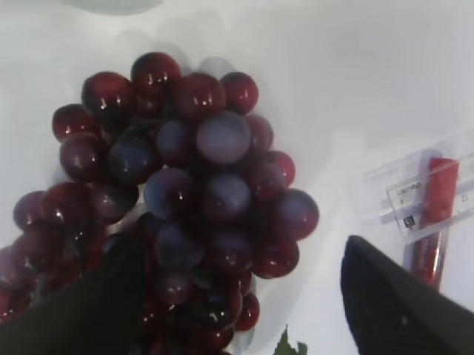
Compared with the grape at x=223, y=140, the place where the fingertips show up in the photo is lower.
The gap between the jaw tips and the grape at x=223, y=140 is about 0.041 meters.
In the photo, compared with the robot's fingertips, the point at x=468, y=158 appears higher.
